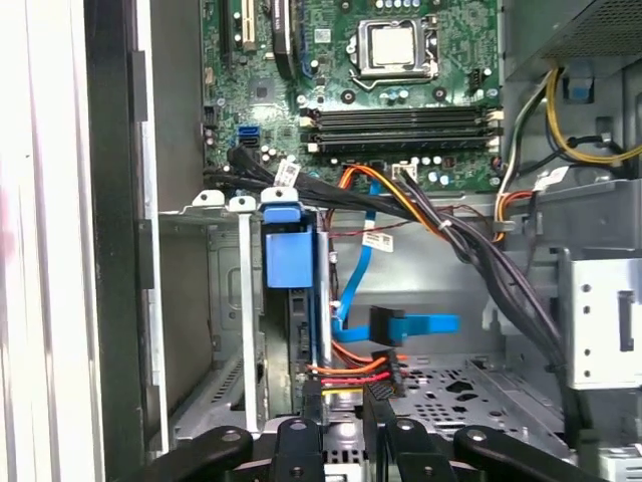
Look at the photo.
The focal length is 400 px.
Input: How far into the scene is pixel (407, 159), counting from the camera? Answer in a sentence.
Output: Pixel (407, 159) lies at roughly 0.323m from the camera.
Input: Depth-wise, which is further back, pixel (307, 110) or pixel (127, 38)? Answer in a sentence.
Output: Depth comparison of pixel (307, 110) and pixel (127, 38): the farther is pixel (307, 110).
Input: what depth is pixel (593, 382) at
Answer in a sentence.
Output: Pixel (593, 382) lies at roughly 0.185m from the camera.
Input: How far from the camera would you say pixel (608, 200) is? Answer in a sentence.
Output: Pixel (608, 200) sits 0.206m from the camera.
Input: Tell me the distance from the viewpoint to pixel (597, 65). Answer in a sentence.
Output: The estimated depth of pixel (597, 65) from the camera is 0.310m.
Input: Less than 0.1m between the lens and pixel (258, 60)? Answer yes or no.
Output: No.
